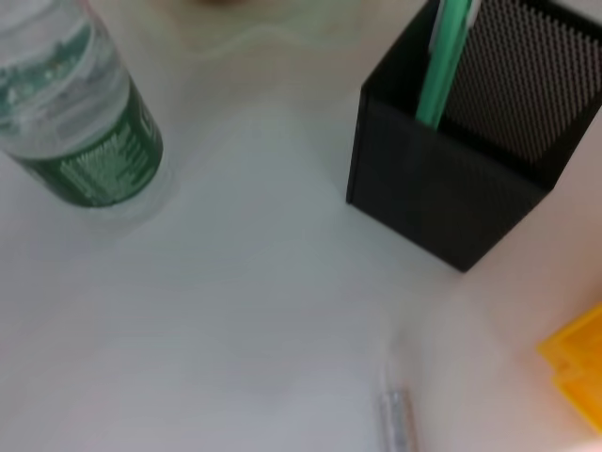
Question: How far do you reckon the pen holder seen at <470, 160> is from pixel <299, 153>? Answer in a sentence.
Answer: As the crow flies, the pen holder seen at <470, 160> to pixel <299, 153> is 13.1 centimeters.

Question: How far do you reckon the bottle seen at <80, 113> is from pixel <293, 365>? Answer in a sentence.
Answer: As the crow flies, the bottle seen at <80, 113> to pixel <293, 365> is 14.4 centimeters.

Question: How far do you reckon pixel <527, 247> is from pixel <92, 41>? Answer in a sentence.
Answer: As the crow flies, pixel <527, 247> to pixel <92, 41> is 21.8 centimeters.

